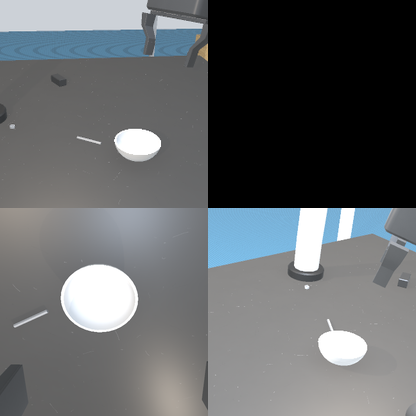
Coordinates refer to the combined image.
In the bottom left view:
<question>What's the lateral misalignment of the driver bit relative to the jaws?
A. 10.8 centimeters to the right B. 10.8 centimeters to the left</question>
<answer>B</answer>
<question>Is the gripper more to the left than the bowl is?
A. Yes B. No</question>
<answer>B</answer>
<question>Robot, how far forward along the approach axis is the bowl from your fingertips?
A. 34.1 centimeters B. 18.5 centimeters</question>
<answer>B</answer>
